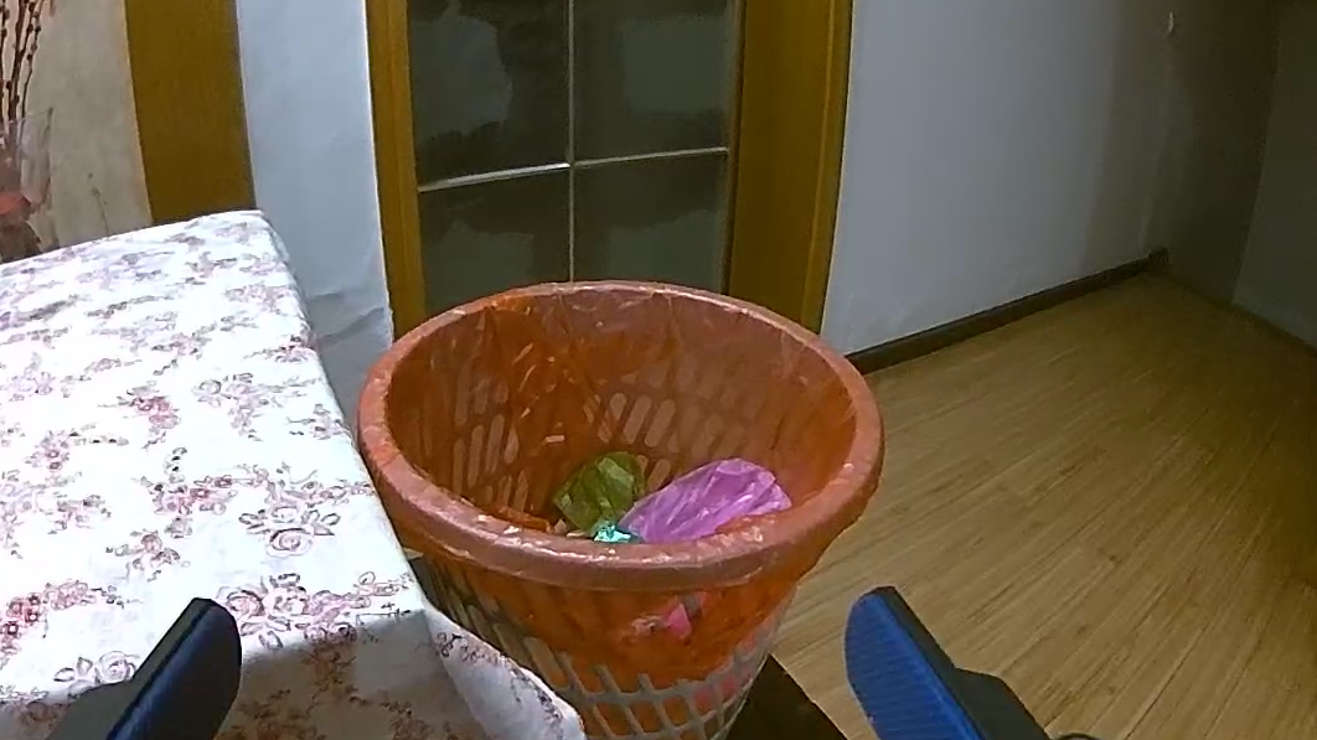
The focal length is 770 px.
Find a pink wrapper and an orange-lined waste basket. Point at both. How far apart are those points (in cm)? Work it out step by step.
Pink wrapper: at (723, 491), depth ≈ 48.4 cm
Orange-lined waste basket: at (475, 418), depth ≈ 51.2 cm
Offset across the image ≈ 16.8 cm
Depth offset = 51.2 - 48.4 = 2.8 cm
Straight-line distance = √(offset across the image² + depth offset²) = √(16.8² + 2.8²) = 17.0 cm
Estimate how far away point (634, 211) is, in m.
1.77
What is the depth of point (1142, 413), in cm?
178.2
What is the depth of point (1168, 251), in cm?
292.4
